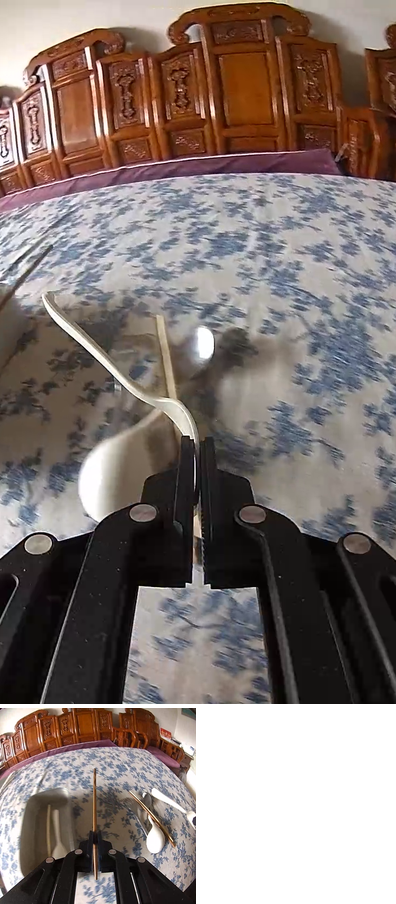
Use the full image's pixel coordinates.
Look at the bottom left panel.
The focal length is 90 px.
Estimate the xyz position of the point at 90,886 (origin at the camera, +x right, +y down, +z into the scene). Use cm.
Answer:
(-1.2, 16.1, 13.3)

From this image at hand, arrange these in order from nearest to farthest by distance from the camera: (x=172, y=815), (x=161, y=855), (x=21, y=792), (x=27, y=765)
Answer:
(x=161, y=855) → (x=172, y=815) → (x=21, y=792) → (x=27, y=765)

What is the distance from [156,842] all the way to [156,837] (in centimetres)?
1.3

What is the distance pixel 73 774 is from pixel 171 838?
1.289 ft

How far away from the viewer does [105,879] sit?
0.469ft

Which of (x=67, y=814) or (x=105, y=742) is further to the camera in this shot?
(x=105, y=742)

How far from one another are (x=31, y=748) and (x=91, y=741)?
0.818 metres

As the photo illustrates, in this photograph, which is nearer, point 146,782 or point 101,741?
point 146,782

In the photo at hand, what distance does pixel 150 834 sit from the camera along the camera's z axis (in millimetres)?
179

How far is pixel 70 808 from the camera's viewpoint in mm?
242

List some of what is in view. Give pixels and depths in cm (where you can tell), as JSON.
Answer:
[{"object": "metal tray", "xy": [50, 795], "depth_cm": 22.4}, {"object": "brown wooden chopstick", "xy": [94, 798]}, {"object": "white spoon", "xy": [58, 836], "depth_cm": 19.5}]

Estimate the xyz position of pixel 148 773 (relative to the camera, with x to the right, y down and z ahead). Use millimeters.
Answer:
(225, -147, 353)

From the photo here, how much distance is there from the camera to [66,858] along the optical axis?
6.6 centimetres

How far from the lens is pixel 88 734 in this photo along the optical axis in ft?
2.963

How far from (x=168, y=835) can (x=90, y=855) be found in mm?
227

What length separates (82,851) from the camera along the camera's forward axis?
0.076m

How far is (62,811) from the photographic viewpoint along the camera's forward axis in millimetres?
235

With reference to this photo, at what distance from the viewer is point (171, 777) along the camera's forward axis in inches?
14.08
